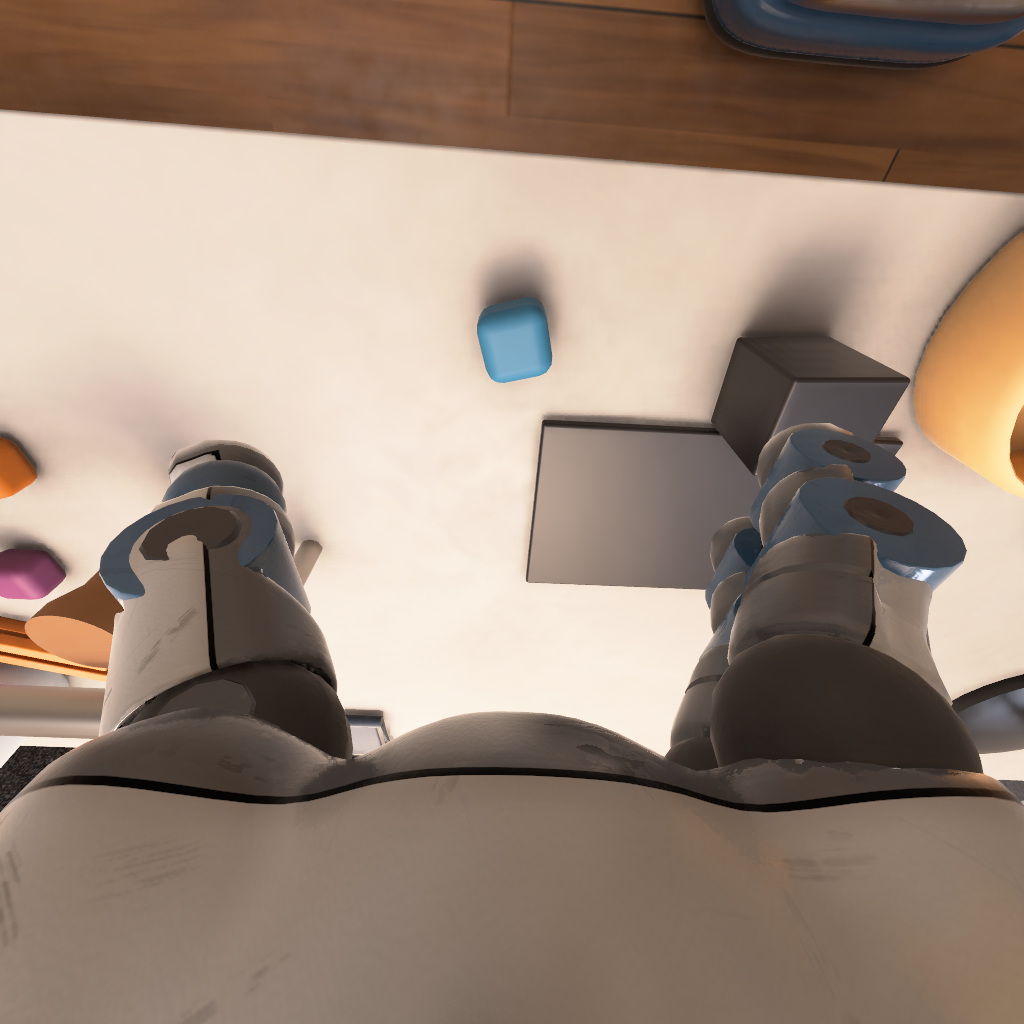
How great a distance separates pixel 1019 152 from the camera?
0.74 meters

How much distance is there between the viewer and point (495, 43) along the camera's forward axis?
0.66 metres

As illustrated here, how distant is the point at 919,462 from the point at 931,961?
1.123 ft

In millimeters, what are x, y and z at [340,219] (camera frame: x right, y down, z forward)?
(-79, -134, 191)

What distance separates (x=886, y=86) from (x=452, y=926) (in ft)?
3.82

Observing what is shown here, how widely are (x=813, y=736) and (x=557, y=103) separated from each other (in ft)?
3.20

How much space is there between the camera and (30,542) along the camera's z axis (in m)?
0.32

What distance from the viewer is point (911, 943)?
29 millimetres

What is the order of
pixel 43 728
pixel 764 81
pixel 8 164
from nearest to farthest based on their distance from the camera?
pixel 8 164
pixel 43 728
pixel 764 81

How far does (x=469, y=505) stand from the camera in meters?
0.29

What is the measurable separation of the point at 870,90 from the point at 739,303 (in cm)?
90.1

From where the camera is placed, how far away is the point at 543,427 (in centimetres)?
24.8

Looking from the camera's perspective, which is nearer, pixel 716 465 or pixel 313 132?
pixel 716 465

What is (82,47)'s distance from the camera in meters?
0.67

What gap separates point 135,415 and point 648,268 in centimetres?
30.5

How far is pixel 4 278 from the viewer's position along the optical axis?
0.682 feet

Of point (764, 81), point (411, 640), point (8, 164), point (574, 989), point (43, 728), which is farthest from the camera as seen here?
point (764, 81)

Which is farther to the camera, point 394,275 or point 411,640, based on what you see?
point 411,640

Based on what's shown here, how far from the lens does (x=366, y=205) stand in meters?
0.19

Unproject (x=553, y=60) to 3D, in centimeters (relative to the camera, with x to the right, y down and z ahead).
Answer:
(6.7, -72.9, 67.4)

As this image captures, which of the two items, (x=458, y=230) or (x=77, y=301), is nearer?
(x=458, y=230)

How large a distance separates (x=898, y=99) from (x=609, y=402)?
0.97m

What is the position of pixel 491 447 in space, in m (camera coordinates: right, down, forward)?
(-0.013, -0.041, 0.266)
